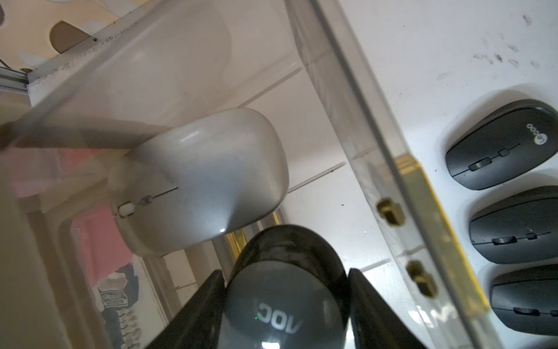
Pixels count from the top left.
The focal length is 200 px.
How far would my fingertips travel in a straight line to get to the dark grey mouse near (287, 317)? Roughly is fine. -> Around 2 cm
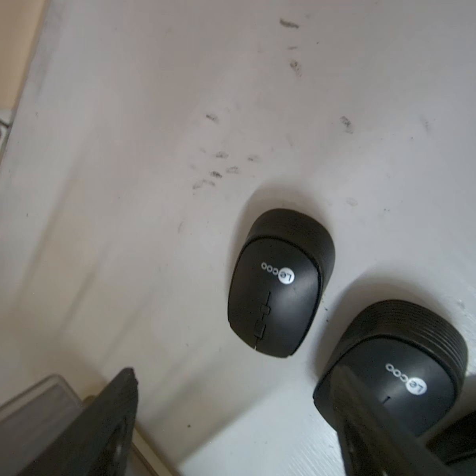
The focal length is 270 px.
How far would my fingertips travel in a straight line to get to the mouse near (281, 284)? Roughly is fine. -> Around 8 cm
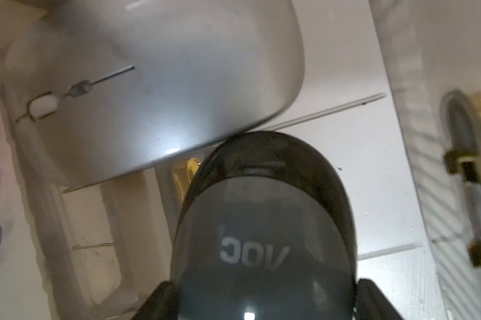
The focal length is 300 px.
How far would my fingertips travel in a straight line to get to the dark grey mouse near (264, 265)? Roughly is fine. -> Around 2 cm
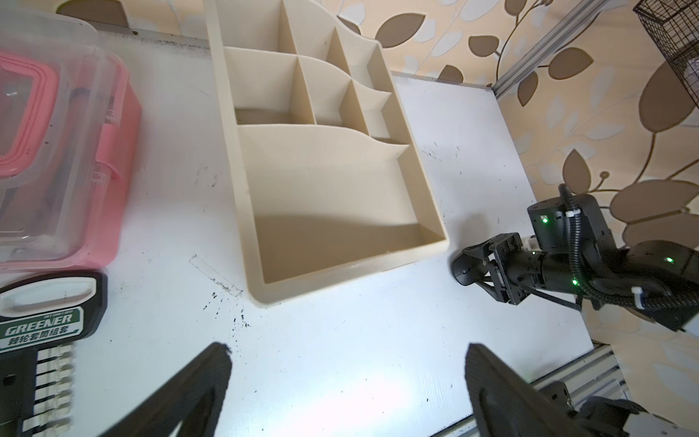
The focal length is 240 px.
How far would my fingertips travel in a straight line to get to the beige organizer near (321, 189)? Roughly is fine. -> Around 13 cm
